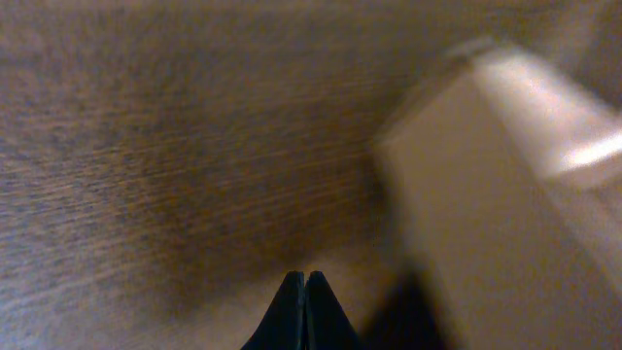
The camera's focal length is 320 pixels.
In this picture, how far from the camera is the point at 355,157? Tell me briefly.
I'd say 114 mm.
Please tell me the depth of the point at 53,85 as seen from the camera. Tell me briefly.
Somewhere near 69 mm.
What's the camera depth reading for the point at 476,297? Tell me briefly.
Close to 84 mm.
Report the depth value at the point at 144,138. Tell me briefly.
Depth: 80 mm.
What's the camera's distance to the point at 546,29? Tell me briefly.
That's 163 mm.
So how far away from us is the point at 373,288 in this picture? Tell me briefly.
Roughly 132 mm from the viewpoint.
